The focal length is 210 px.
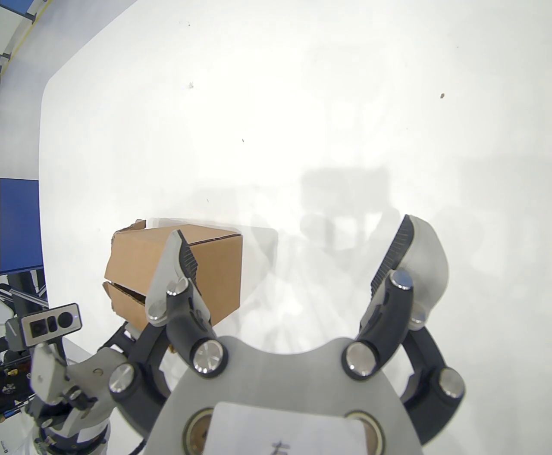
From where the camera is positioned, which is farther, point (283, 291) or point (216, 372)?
point (283, 291)

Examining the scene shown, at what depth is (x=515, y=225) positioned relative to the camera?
130mm

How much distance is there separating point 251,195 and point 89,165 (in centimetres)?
33.7

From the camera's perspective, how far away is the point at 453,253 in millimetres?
145

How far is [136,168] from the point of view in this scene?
0.28 m

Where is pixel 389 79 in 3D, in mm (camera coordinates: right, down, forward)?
(81, -110, 157)

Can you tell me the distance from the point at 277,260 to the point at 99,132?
0.37 metres

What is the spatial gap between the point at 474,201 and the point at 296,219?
5.03 inches

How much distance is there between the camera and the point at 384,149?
0.526 feet

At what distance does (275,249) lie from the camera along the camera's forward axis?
7.83 inches

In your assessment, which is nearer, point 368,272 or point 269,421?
point 269,421

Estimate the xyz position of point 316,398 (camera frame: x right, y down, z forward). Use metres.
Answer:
(0.008, 0.044, 0.050)

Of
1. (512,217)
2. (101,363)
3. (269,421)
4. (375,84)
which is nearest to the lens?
(269,421)

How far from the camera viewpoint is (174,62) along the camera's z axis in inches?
9.65

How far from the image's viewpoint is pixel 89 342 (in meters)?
0.35

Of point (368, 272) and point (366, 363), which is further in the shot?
point (368, 272)

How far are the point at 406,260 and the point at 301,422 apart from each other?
0.07m

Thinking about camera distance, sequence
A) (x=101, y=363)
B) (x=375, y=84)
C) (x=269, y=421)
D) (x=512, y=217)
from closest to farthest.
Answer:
1. (x=269, y=421)
2. (x=512, y=217)
3. (x=375, y=84)
4. (x=101, y=363)

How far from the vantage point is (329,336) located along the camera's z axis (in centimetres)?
18.1

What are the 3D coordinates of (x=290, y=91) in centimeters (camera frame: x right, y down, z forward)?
(0.6, -12.0, 18.9)

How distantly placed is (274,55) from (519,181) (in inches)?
8.65

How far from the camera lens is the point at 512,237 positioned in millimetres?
131

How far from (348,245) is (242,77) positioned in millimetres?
197
